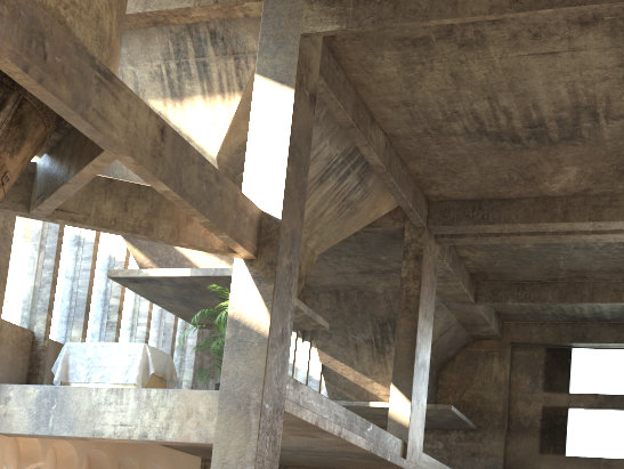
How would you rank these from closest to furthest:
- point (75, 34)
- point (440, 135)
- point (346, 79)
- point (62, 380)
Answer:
point (75, 34) < point (62, 380) < point (346, 79) < point (440, 135)

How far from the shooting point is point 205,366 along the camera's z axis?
21046 mm

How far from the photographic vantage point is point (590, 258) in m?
22.8

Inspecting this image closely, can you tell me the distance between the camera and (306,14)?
46.2 ft

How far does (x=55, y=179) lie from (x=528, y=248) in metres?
13.4

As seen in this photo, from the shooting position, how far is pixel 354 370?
2650 centimetres

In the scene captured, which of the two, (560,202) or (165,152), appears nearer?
(165,152)

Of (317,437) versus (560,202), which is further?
(560,202)

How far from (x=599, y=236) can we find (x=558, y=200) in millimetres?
1168

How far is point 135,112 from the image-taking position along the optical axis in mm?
10521

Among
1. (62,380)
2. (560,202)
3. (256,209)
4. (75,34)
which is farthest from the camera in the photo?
(560,202)

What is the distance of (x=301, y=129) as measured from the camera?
13910mm

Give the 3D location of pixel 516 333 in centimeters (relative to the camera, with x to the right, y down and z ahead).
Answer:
(581, 278, 2839)

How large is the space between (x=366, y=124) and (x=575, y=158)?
152 inches

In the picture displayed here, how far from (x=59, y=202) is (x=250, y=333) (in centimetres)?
279

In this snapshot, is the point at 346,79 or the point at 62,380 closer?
the point at 62,380

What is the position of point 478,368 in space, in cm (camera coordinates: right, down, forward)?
(477, 377, 2842)

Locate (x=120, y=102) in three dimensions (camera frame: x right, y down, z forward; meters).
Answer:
(-1.86, -1.25, 10.27)

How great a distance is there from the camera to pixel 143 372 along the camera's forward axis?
14.4m

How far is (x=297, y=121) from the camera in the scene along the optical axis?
542 inches

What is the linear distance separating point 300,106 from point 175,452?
7.97 metres

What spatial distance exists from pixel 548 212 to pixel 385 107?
14.9 feet

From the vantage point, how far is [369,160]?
17.7 meters
